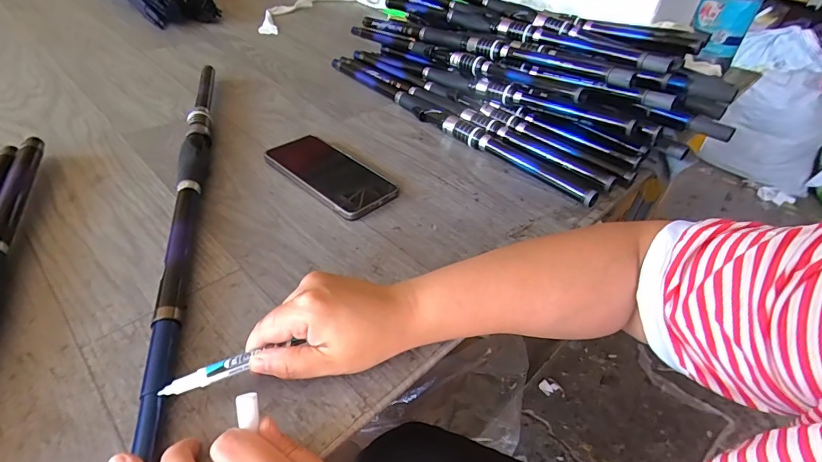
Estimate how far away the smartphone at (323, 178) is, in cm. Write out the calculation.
Opposite edges: (280, 145), (378, 208)
Real size across the view ≈ 13.6 cm
Size in pixels = √((378 − 280)² + (208 − 145)²) = 117 px
Focal length ≈ 420 px
Distance from the camera = focal length × real size ÷ size in pixels = 420 × 13.6 ÷ 117 = 48.8 cm
